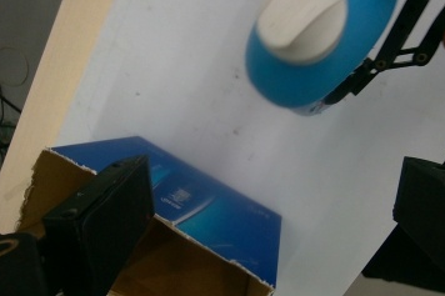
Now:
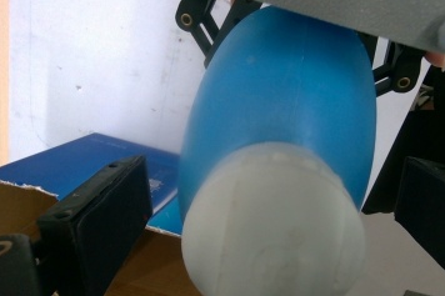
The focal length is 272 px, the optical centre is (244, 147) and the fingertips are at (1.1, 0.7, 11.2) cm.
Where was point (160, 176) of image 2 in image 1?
[190, 189]
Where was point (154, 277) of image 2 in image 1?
[159, 282]
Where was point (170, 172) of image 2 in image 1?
[199, 187]
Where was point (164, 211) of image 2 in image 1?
[191, 221]
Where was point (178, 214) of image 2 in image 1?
[204, 226]
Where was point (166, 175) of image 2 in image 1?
[196, 189]
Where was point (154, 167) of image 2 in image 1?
[184, 180]
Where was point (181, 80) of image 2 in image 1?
[228, 110]
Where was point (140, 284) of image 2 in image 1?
[145, 284]
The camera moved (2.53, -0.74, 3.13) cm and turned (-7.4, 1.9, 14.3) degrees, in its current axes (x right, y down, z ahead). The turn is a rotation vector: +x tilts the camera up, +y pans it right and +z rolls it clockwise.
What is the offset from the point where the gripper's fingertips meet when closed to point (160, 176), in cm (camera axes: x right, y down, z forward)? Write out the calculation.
Match in image 1: (190, 189)
Lens distortion: small
Without the rotation = (190, 189) rotated by (7.4, -1.9, -14.3) degrees = (189, 167)
Disparity in x = 189 - 160 = 29 px
Pixels from centre = 189 - 244 = -55 px
Depth = (focal length * move right - pixels from centre * move ahead) / disparity = (272 * 2.53 - (-55) * 3.13) / 29 = (688.16 - (-172.15)) / 29 = 860.31 / 29 = 29.7 cm
Right of the camera = (x - centre x) * depth / focal length = (160 - 244) * 29.7 / 272 = -9.2 cm
Down from the camera = (y - centre y) * depth / focal length = (176 - 147) * 29.7 / 272 = 3.2 cm
Offset = (right, down, depth) - fingertips = (-9.2, 3.2, 29.7) - (1.1, 0.7, 11.2) = (-10.3, 2.5, 18.5) cm
Between the fingers? no
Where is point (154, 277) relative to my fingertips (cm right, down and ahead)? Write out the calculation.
Match in image 1: (159, 282)
Lens distortion: small
Without the rotation = (159, 282) rotated by (7.4, -1.9, -14.3) degrees = (184, 259)
Disparity in x = 184 - 154 = 30 px
Pixels from centre = 184 - 244 = -60 px
Depth = (focal length * move right - pixels from centre * move ahead) / disparity = (272 * 2.53 - (-60) * 3.13) / 30 = (688.16 - (-187.8)) / 30 = 875.96 / 30 = 29.2 cm
Right of the camera ≈ -9.7 cm
Down from the camera ≈ 14.2 cm
Offset = (right, down, depth) - fingertips = (-9.7, 14.2, 29.2) - (1.1, 0.7, 11.2) = (-10.8, 13.5, 18.0) cm
Between the fingers? no
